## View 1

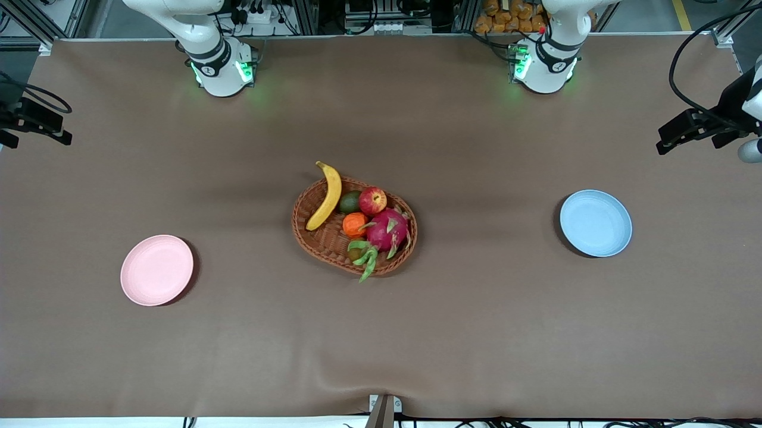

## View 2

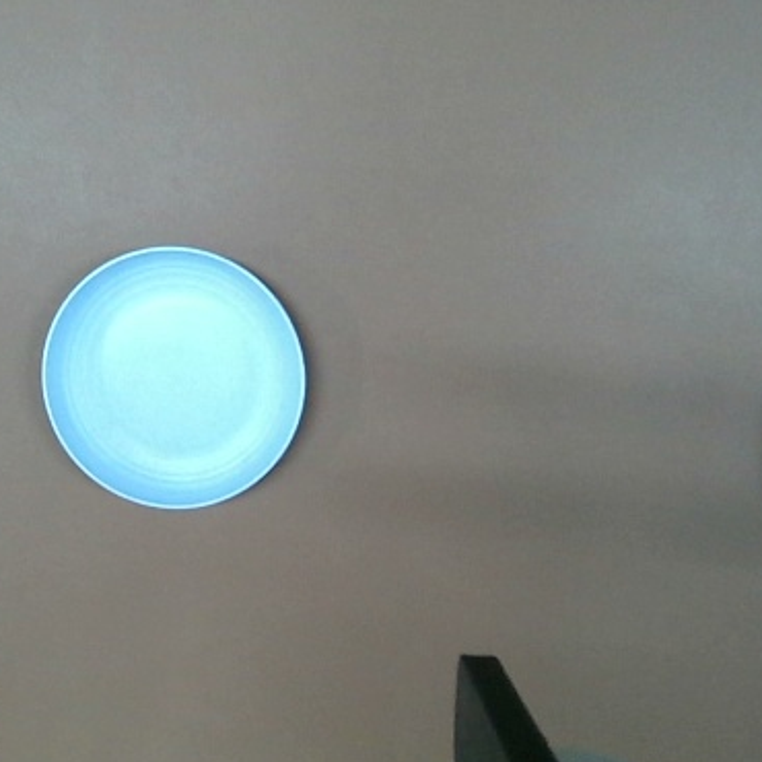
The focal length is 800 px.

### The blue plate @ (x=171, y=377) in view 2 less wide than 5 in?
No.

